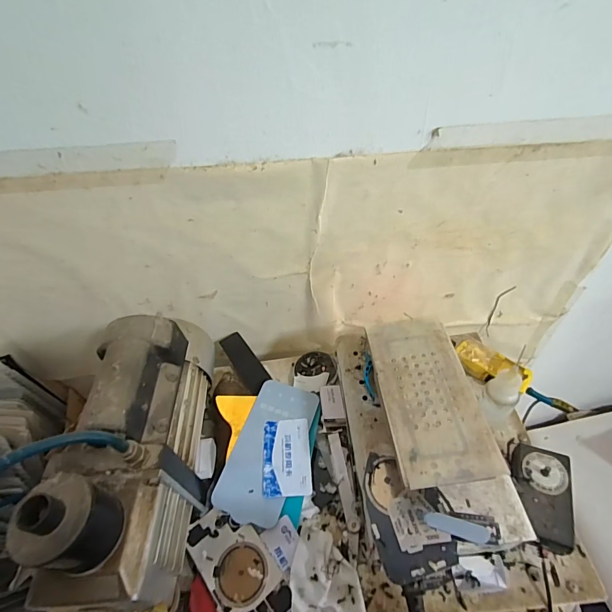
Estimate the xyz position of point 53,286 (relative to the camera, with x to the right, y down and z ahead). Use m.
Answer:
(-0.353, -0.027, 0.525)

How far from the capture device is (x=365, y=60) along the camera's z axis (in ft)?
1.14

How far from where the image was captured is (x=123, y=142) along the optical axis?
0.39 metres

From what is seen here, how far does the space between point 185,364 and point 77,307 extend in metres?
0.24

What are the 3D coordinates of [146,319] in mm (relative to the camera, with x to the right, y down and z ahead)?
(-168, 14, 395)

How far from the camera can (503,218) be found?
0.47 m

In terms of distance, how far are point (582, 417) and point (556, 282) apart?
0.52 metres

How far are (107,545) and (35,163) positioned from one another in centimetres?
38.0

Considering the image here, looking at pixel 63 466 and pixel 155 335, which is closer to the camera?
pixel 63 466

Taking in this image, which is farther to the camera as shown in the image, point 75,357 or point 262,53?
point 75,357

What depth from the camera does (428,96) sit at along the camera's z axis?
37.4 centimetres

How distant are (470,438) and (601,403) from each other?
76.5cm

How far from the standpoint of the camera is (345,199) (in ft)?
1.46

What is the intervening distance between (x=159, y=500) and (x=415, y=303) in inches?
16.72

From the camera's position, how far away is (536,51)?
35.3cm

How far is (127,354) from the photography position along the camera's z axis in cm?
36.5

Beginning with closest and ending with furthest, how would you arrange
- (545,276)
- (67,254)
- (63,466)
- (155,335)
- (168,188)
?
(63,466), (155,335), (168,188), (67,254), (545,276)

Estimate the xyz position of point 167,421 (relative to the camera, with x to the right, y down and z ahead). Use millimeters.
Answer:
(-134, 112, 365)

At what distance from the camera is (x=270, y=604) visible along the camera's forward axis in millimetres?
361

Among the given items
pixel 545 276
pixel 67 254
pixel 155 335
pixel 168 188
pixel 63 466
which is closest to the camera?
pixel 63 466

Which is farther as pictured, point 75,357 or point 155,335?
point 75,357

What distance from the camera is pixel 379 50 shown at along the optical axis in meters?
0.34

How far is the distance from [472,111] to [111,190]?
0.40 metres
